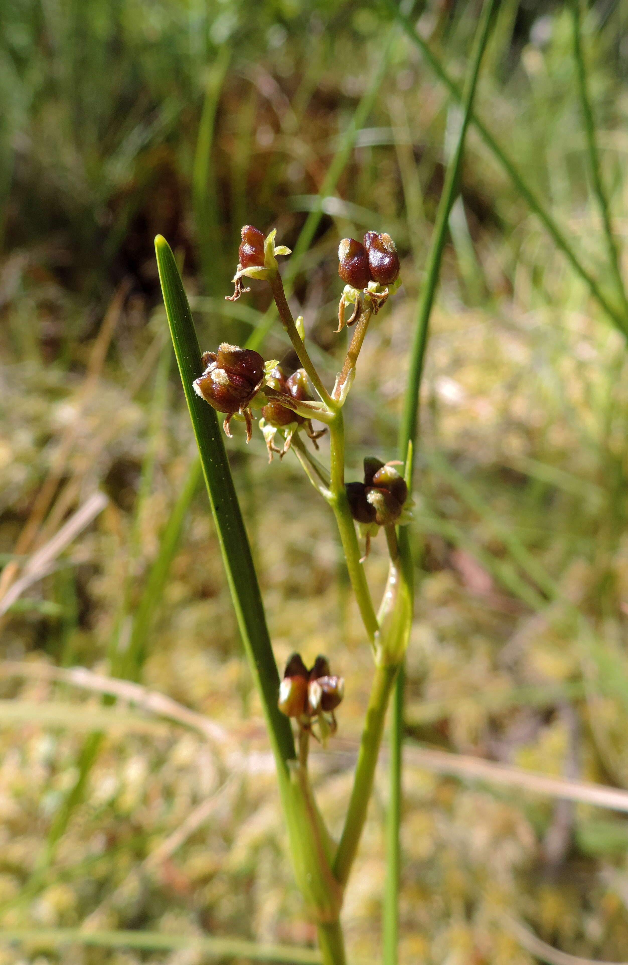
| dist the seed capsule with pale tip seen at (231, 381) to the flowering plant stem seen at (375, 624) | 38 mm |
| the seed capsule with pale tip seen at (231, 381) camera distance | 90 mm |
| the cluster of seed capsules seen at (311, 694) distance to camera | 104 mm |
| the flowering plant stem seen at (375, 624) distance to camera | 106 mm |
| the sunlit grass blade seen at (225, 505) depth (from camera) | 98 mm |
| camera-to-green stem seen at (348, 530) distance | 99 mm |
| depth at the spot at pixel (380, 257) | 93 mm |
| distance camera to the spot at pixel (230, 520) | 99 mm |
